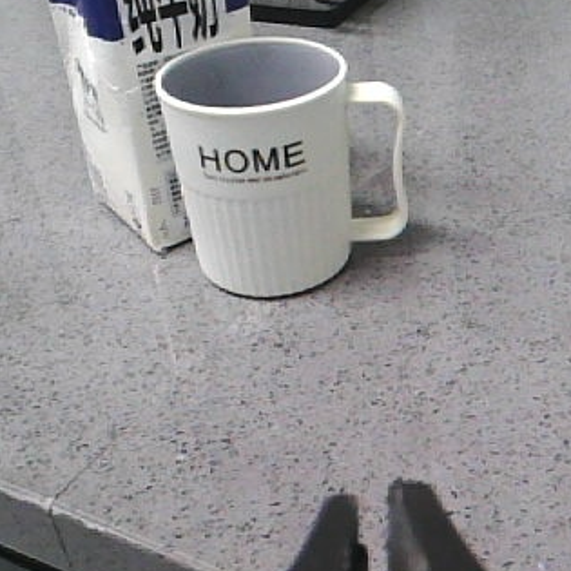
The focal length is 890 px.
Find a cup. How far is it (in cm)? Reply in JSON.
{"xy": [261, 80], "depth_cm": 40.5}
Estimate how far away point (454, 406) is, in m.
0.341
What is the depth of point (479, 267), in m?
0.416
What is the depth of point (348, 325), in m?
0.387
